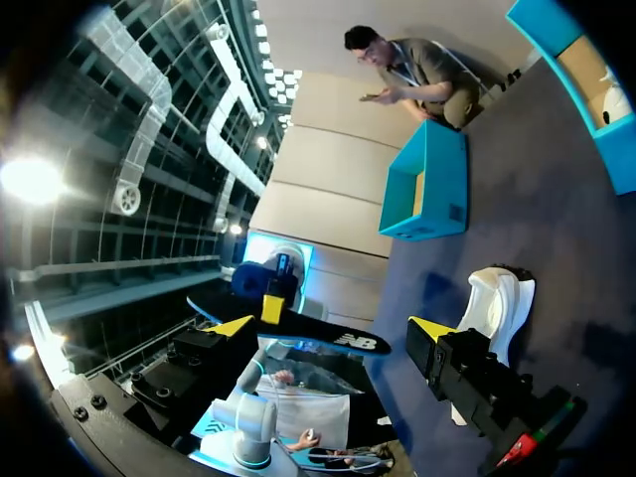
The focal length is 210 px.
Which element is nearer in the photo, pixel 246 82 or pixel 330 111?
pixel 330 111

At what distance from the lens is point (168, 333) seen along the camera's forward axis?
4281 millimetres

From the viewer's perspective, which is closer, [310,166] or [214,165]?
[310,166]

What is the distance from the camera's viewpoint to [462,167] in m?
0.464

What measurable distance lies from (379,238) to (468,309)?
194.1 cm

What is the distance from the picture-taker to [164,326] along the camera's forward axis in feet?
13.787

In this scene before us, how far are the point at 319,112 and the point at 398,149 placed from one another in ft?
3.623

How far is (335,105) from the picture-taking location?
7.214ft

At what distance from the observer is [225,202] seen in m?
5.756

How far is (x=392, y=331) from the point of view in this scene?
770 mm

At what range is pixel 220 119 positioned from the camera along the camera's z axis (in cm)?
410.3

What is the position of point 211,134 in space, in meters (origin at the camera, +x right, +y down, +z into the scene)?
(-3.035, -2.753, 4.083)

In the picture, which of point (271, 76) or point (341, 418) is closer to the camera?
point (341, 418)

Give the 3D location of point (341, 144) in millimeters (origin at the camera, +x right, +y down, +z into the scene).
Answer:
(110, -1212, 2341)

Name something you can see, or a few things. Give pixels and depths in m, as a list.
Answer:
- shoe (503, 303): 0.213 m

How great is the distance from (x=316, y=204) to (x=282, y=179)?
51.0cm

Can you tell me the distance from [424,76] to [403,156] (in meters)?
0.617

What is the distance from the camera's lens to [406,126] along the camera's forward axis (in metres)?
2.265
